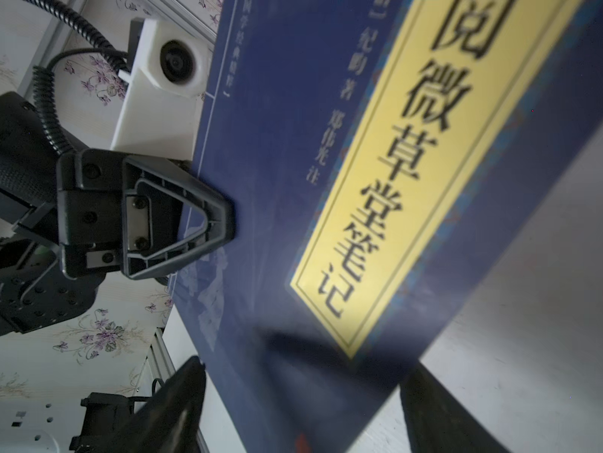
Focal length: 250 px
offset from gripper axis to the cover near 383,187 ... 22mm to the right, 67mm up.
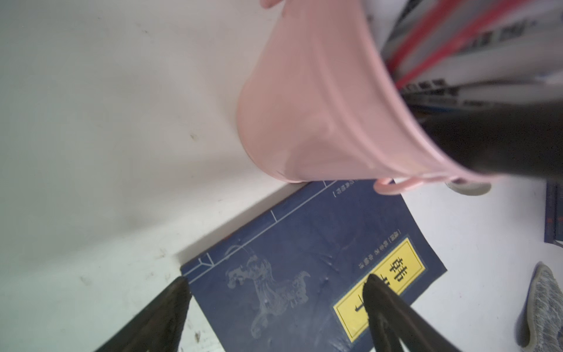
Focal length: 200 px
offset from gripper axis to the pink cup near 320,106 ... 13mm to the right, 78mm up.
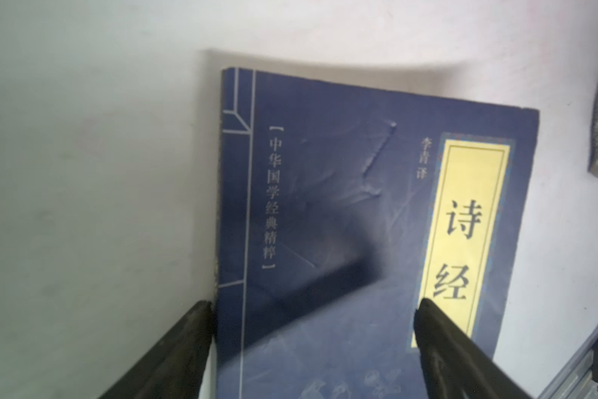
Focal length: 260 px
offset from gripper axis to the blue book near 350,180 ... 11mm to the right, 45mm up.
